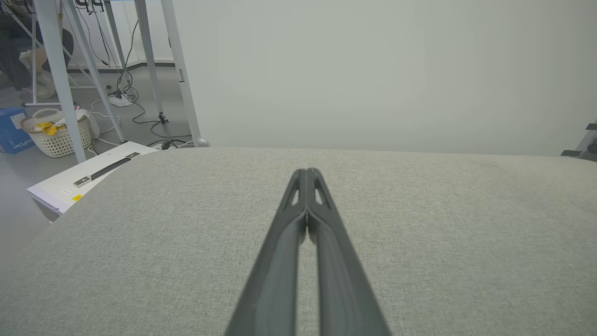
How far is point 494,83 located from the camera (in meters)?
0.531

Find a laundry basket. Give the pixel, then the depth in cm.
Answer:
(58, 135), 88.3 cm

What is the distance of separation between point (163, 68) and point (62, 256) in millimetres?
2661

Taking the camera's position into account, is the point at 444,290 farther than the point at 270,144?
No

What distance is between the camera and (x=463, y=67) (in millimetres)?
519

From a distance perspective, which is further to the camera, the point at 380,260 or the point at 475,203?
the point at 475,203

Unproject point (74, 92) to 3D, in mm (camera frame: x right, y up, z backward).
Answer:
(-1670, 510, -1633)

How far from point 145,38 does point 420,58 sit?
49.18 inches

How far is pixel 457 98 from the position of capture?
558 millimetres

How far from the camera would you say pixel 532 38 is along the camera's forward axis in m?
0.473

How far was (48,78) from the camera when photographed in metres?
1.515

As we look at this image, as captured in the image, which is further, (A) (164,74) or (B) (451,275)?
(A) (164,74)

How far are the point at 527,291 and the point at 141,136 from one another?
1389mm

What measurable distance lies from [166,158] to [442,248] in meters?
0.435

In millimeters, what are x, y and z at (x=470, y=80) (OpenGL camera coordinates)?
(416, 193, -532)

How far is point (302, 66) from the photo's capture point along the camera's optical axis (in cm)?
54.9

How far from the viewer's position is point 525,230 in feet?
0.869

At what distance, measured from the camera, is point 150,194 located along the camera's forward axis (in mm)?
313
